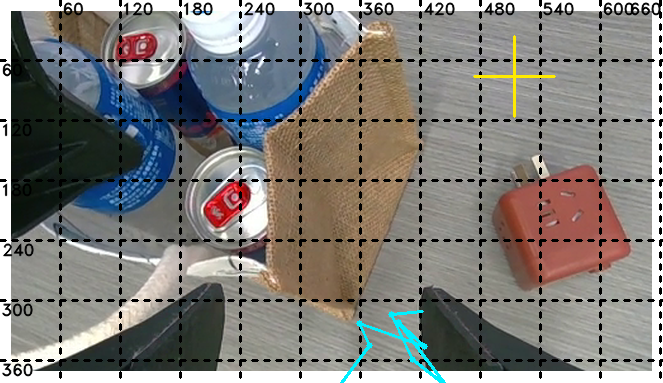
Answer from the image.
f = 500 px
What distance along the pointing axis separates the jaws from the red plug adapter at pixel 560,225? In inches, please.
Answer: 4.0
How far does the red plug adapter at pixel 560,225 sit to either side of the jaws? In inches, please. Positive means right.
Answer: 5.2
